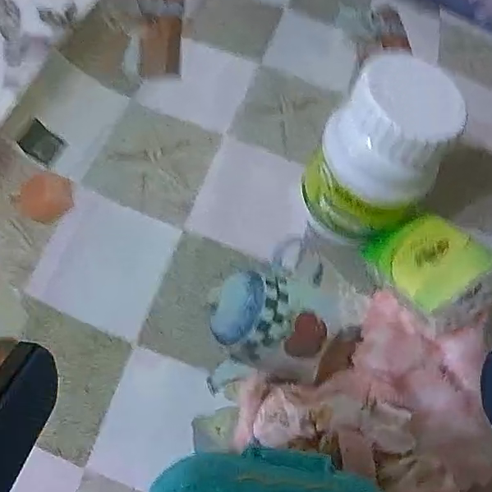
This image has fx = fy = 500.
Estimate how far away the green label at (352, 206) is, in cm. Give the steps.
True size ≈ 5.1 cm
Edges: (303, 177), (389, 228)
Size in the image = √((389 − 303)² + (228 − 177)²) = 100 px
Distance = focal length × true size / size in the image = 500 × 5.1 / 100 = 25.5 cm
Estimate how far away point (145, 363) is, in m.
0.228
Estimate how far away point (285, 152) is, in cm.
30.1
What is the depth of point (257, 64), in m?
0.331
